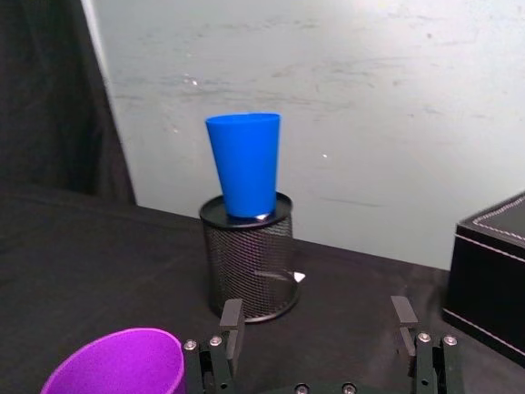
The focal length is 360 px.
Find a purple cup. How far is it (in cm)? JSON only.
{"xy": [130, 370], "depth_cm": 19.5}
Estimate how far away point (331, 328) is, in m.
0.31
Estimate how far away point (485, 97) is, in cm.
54.8
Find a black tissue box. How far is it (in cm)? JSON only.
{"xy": [513, 298], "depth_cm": 25.7}
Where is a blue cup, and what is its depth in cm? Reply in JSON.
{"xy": [242, 138], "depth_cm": 27.6}
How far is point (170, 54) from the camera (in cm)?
83.4
